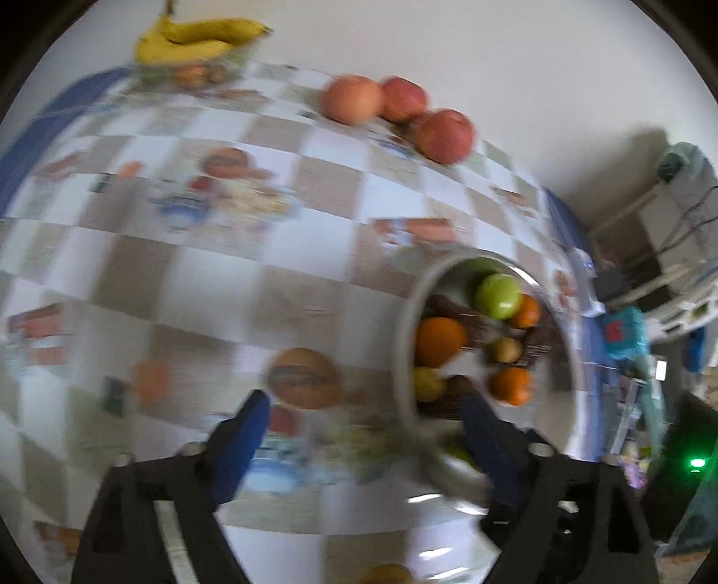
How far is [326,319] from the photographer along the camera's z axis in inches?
7.72

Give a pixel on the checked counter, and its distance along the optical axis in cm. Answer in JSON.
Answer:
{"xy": [215, 287], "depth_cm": 17.3}

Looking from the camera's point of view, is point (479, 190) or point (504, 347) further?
point (479, 190)

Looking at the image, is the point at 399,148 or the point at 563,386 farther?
the point at 399,148

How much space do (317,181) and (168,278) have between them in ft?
0.503

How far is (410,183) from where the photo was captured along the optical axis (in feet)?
0.880

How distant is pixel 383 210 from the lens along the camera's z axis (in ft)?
0.802

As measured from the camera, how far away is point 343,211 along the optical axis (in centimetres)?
22.9

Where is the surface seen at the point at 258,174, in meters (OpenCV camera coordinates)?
(-0.094, -0.127, 0.212)

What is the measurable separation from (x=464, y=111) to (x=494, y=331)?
15.36 inches

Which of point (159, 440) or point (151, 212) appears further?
point (151, 212)

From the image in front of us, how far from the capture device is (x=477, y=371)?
0.757 feet

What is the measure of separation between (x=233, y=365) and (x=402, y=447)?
0.131 m

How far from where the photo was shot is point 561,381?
24.7 centimetres

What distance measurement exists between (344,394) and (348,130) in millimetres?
289

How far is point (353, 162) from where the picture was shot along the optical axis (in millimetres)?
249

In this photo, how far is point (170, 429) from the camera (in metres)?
0.132

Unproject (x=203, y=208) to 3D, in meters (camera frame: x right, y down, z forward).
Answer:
(-0.131, -0.088, 0.186)
